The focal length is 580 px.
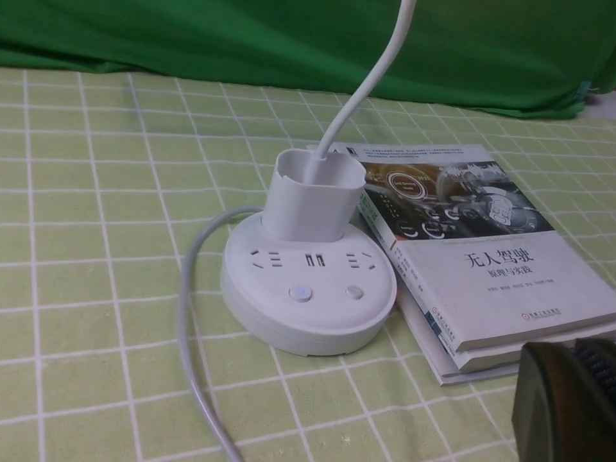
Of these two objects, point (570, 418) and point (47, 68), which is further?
point (47, 68)

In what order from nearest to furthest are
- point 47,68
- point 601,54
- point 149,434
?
point 149,434, point 47,68, point 601,54

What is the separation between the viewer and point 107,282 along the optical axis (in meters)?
0.412

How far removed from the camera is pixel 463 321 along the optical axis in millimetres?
417

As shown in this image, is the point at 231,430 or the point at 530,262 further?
the point at 530,262

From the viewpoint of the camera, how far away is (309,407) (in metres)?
0.375

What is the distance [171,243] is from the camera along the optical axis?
0.455 meters

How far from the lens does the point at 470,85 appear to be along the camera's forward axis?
776 mm

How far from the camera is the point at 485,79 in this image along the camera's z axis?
2.554 ft

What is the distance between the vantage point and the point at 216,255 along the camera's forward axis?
17.99 inches

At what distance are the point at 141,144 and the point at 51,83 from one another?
11.7 cm

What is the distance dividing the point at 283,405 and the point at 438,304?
13.6 centimetres

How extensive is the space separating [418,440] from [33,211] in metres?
0.321

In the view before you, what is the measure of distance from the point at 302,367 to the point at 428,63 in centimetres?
48.2

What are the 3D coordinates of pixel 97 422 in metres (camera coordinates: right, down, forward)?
(-0.118, 0.108, 0.335)

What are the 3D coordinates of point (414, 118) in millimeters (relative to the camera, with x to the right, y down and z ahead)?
(135, -143, 727)

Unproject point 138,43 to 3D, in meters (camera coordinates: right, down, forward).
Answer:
(-0.172, -0.190, 0.608)

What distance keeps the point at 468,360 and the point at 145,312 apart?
22.7 cm

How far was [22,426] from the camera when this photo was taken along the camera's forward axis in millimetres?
324

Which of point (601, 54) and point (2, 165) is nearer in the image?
point (2, 165)

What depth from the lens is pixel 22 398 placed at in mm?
336

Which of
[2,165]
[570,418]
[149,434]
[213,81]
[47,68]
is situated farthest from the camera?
[213,81]

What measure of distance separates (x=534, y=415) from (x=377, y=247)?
371 mm
